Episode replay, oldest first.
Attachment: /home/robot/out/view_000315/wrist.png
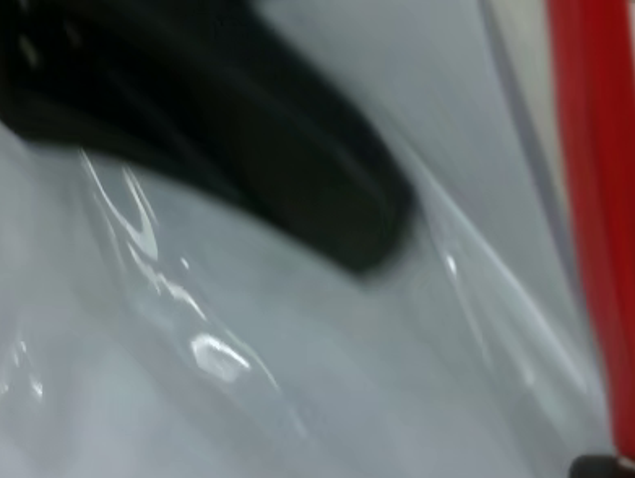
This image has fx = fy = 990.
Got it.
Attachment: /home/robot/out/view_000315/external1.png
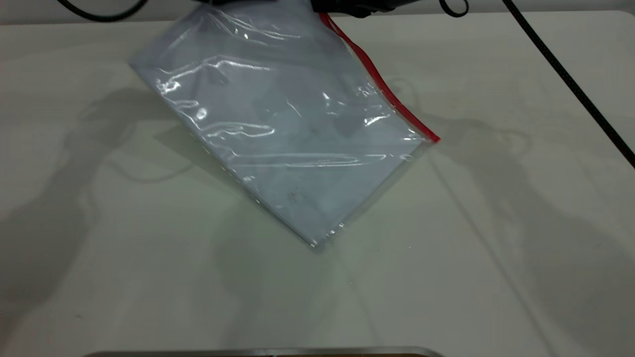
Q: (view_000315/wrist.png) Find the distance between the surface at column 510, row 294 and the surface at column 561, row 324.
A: It comes to 1.9 cm.
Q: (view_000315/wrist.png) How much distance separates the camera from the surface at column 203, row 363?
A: The surface at column 203, row 363 sits about 32.3 cm away.
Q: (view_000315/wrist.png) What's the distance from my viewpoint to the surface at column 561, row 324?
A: It's 30.5 cm away.
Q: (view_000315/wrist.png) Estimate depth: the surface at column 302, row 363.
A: Its depth is about 31.6 cm.
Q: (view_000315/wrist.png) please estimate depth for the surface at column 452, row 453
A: About 28.6 cm.
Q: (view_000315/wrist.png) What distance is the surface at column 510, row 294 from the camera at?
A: Estimated at 31.7 cm.
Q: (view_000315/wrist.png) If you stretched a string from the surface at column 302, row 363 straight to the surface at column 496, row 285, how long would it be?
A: Estimated: 6.7 cm.
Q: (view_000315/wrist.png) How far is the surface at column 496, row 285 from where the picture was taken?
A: About 32.0 cm.
